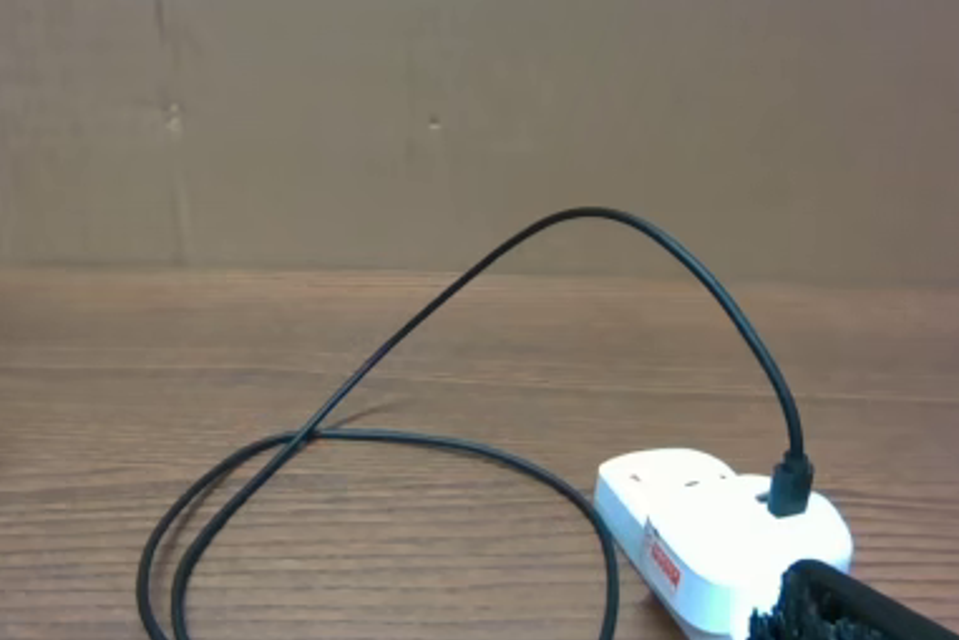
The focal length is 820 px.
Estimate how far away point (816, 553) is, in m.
0.28
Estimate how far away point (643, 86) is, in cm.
56.8
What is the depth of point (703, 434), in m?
0.44
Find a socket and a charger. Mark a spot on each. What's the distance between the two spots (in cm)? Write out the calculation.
Socket: pixel (688, 550), depth ≈ 29.1 cm
Charger: pixel (791, 487), depth ≈ 28.7 cm
Difference across the image ≈ 4.2 cm
Depth difference = 29.1 - 28.7 = 0.4 cm
Distance = √(difference across the image² + depth difference²) = √(4.2² + 0.4²) = 4.2 cm
